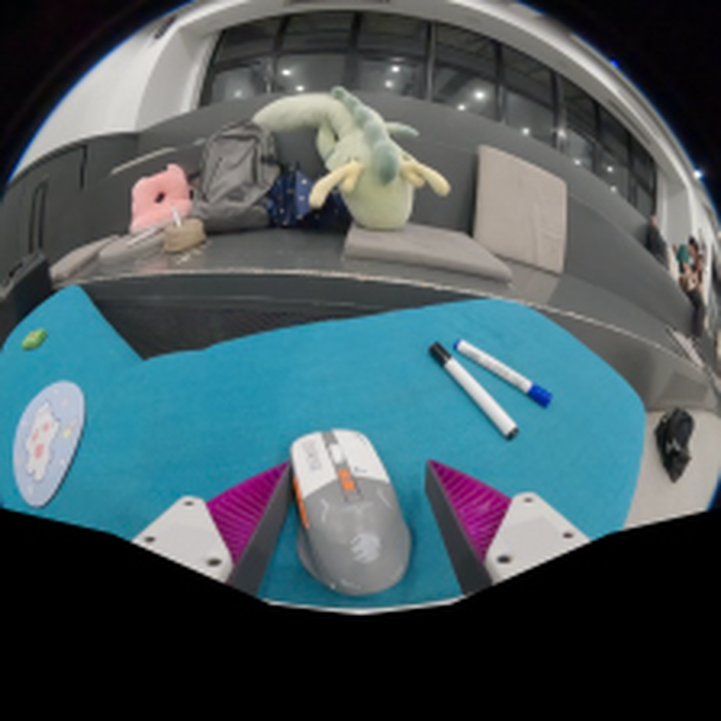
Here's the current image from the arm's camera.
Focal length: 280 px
- is the camera less than 0.15 m away from the surface at (555, 381)
a. Yes
b. No
- b. No
- How far is the surface at (291, 243) from where the picture was taken?
a. 0.74 m
b. 0.40 m
- a. 0.74 m
- What's the length of the vector from the surface at (149, 455) to the surface at (329, 336)?
a. 0.55 m
b. 0.25 m
- b. 0.25 m
- So how far is the surface at (535, 159) from the surface at (291, 243)?
a. 1.69 m
b. 0.93 m
c. 0.51 m
d. 0.28 m
- a. 1.69 m
- Estimate the distance from the camera to the surface at (342, 384).
a. 0.45 m
b. 0.18 m
c. 0.11 m
d. 0.28 m
- d. 0.28 m
- I'd like the distance from the camera to the surface at (329, 336).
a. 0.36 m
b. 0.74 m
- a. 0.36 m
